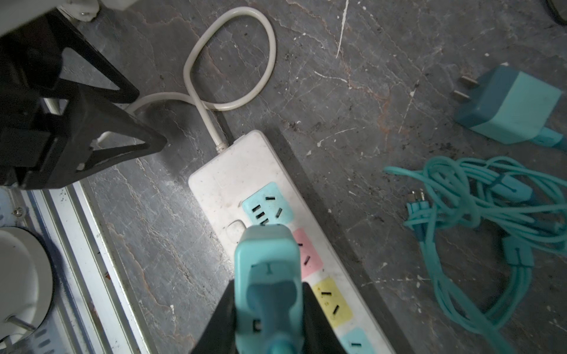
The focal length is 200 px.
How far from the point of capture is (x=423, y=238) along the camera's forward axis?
6.65 inches

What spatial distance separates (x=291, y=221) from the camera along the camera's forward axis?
0.530 ft

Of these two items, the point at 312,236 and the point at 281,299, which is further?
the point at 312,236

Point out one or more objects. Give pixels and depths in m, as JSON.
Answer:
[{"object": "plug", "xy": [266, 263], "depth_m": 0.072}, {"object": "teal adapter", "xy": [506, 113], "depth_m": 0.151}, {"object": "pink socket", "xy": [308, 256], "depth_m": 0.159}, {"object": "end blue socket", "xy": [266, 209], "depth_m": 0.164}]

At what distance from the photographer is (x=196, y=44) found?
7.97 inches

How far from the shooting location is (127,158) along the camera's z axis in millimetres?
166

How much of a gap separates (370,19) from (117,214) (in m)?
0.317

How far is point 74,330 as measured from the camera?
214 millimetres

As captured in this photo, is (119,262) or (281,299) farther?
(119,262)

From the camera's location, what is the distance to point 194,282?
20.1cm

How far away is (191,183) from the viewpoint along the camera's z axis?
0.564 feet

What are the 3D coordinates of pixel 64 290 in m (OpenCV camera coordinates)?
(-0.226, 0.116, 0.215)

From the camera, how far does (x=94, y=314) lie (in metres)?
0.213

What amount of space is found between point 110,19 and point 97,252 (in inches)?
9.60

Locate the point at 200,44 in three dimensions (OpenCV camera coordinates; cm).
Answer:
(-7.3, -12.7, 20.3)

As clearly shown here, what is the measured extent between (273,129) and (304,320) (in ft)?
0.519

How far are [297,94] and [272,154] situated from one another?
0.070m

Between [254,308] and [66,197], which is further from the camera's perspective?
[66,197]
